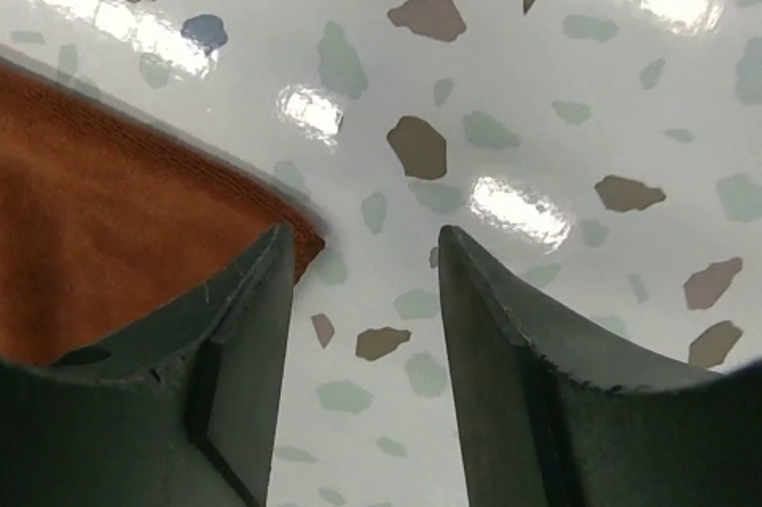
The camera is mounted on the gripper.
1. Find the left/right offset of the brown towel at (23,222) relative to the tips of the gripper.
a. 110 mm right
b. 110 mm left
b
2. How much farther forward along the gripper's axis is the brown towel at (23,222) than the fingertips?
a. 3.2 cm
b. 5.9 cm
a
